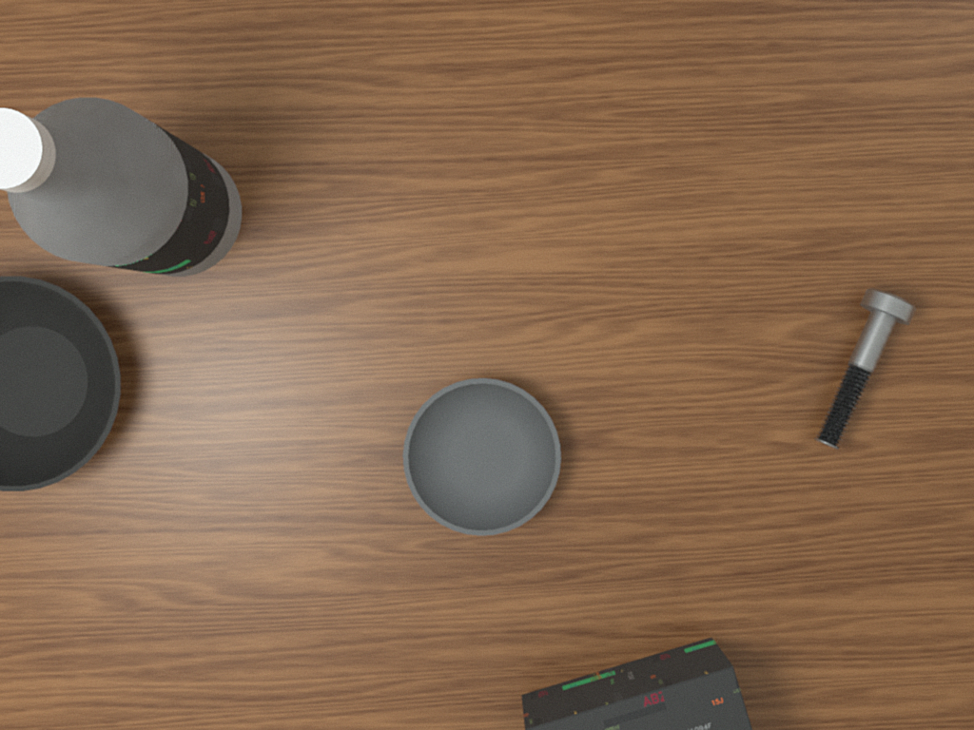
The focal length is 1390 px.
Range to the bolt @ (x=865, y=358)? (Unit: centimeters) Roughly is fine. Depth: 81 cm.
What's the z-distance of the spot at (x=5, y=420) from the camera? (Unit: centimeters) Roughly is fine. It's 82 cm away.
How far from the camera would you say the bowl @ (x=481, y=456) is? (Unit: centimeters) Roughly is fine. Depth: 83 cm.
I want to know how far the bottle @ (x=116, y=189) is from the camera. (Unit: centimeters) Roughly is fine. 61 cm, roughly.
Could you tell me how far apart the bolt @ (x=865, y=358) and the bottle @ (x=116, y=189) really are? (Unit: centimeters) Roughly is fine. About 44 cm, straight-line.
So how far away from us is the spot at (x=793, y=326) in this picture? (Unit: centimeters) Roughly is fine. 83 cm.
